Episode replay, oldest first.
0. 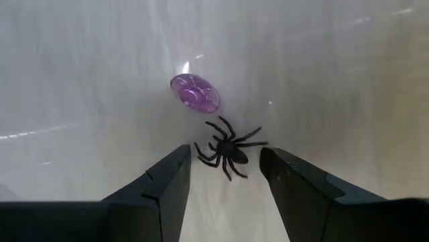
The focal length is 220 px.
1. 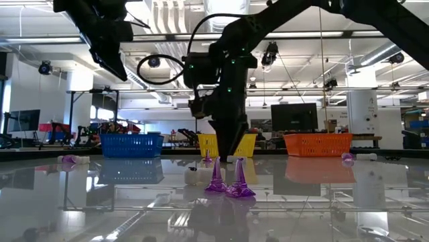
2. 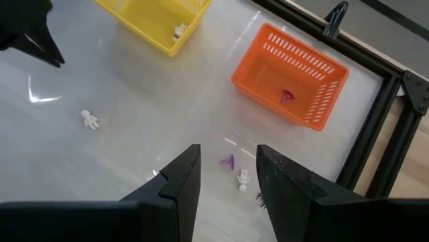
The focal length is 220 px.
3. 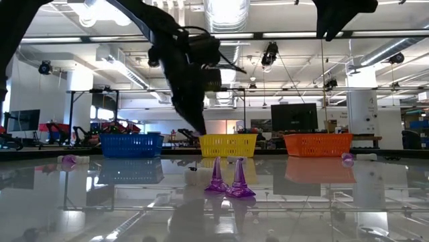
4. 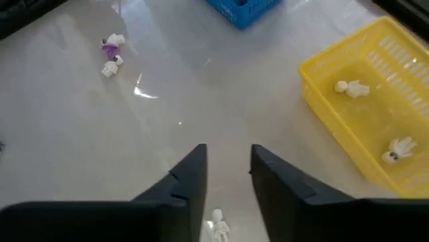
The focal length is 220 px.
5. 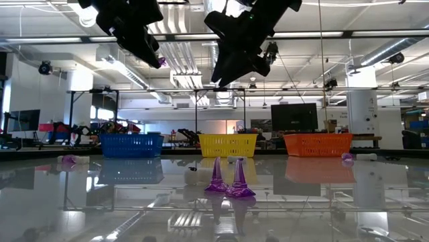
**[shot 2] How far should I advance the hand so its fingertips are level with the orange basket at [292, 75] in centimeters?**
29.1 cm.

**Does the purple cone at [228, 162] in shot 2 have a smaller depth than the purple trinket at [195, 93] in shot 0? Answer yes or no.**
No.

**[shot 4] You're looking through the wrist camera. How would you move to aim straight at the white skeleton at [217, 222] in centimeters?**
Left 0.6 cm / down 13.0 cm.

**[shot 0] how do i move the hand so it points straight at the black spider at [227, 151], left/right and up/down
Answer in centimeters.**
Left 0.4 cm / up 0.5 cm.

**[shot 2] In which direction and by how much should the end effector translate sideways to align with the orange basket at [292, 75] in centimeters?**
Right 12.9 cm.

